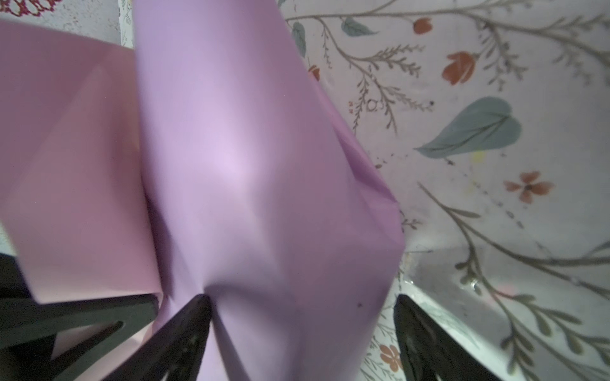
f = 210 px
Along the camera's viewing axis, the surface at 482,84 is 8.3 cm out.
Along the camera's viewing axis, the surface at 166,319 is 12.8 cm out.
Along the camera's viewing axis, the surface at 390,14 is 10.2 cm out.
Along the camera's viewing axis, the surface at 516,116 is 7.7 cm out.
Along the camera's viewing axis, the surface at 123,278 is 10.8 cm out.
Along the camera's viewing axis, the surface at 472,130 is 8.6 cm out.
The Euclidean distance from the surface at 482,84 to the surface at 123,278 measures 18.2 cm.
